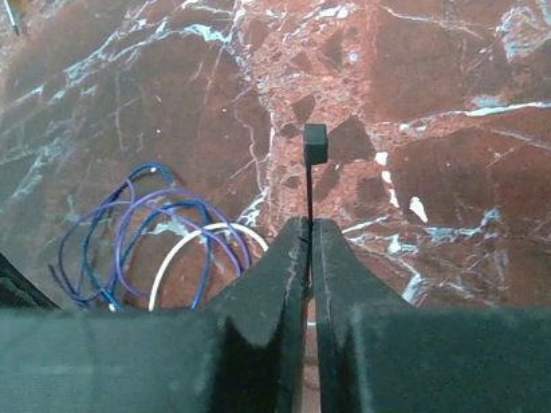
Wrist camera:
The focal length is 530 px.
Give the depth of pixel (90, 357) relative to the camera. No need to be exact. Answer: 3 cm
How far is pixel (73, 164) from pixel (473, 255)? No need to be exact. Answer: 26 cm
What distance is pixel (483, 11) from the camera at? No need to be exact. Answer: 22 cm
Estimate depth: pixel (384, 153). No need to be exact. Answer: 23 cm
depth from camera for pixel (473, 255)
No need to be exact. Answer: 19 cm
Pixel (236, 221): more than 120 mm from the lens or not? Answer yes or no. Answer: Yes
